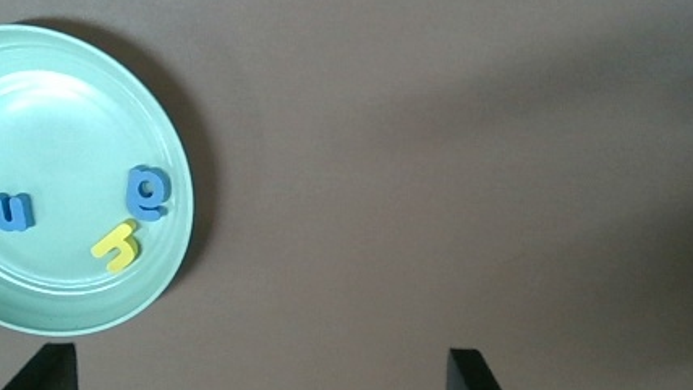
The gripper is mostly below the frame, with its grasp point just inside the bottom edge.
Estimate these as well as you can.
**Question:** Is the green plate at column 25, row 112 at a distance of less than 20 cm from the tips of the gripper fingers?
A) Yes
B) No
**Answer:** B

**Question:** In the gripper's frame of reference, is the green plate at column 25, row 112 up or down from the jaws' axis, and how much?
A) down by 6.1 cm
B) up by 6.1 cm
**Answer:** B

